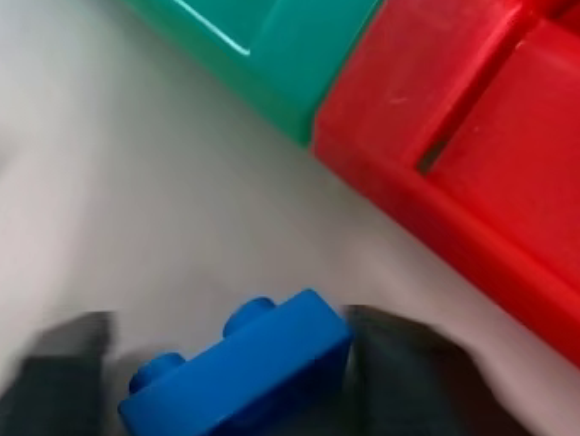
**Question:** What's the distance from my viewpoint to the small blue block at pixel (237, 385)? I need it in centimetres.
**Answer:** 8 centimetres.

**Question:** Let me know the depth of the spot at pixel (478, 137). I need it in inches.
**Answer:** 3 inches.

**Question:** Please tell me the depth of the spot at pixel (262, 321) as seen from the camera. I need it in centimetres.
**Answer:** 9 centimetres.

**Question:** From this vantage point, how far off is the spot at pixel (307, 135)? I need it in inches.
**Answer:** 3 inches.

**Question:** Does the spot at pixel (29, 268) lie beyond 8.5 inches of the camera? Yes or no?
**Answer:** No.

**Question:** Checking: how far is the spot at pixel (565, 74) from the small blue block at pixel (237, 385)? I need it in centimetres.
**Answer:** 5 centimetres.

